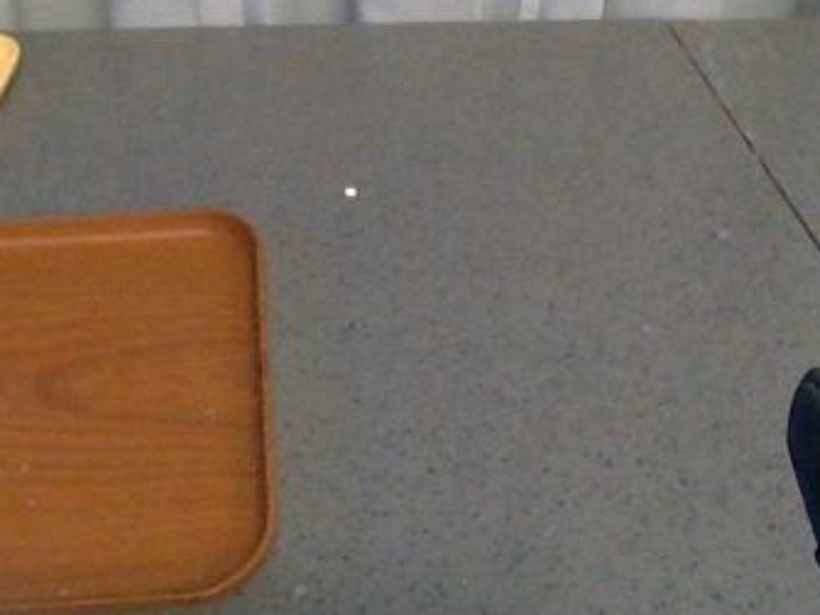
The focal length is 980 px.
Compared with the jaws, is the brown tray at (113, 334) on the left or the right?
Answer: left
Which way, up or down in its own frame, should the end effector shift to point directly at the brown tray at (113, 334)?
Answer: down
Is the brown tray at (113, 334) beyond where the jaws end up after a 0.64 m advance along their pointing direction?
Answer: no
